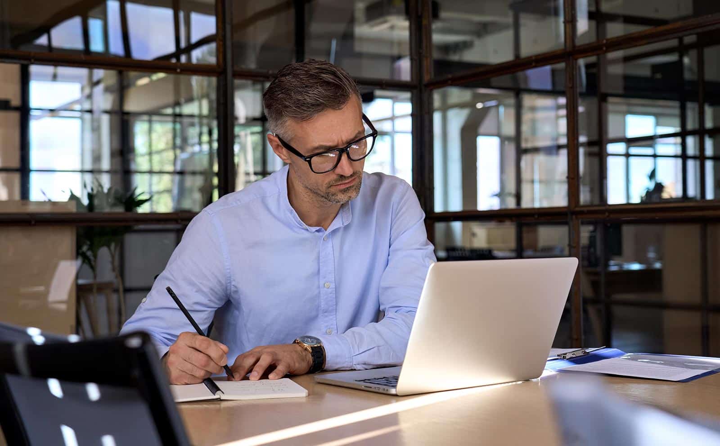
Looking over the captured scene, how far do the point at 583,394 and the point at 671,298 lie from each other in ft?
6.45

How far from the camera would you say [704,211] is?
112 inches

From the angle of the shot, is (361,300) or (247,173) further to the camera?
(247,173)

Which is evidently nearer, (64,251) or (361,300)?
(361,300)

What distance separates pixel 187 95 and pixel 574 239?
1825 mm

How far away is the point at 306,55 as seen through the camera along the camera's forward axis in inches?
147

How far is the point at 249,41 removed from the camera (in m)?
3.61

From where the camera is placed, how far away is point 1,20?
319cm

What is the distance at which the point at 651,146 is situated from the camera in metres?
3.12

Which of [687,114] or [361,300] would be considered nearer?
[361,300]

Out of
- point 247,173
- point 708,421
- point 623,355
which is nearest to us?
point 708,421

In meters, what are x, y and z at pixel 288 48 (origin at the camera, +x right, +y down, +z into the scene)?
(-0.34, -0.83, 3.71)

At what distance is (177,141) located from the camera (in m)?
3.51

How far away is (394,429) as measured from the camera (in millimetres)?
1144

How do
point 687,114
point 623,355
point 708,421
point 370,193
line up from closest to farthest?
point 708,421 < point 623,355 < point 370,193 < point 687,114

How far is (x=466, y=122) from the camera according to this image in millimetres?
3809

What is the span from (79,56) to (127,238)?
80 centimetres

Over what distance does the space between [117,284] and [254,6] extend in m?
1.42

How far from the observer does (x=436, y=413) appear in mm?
1244

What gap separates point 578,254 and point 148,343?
9.48 feet

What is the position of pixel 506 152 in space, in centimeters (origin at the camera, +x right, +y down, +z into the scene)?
(70, -34, 372)

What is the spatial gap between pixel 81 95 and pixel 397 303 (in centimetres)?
203

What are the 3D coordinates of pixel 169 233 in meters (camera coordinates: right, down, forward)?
(-0.85, 0.05, 3.47)
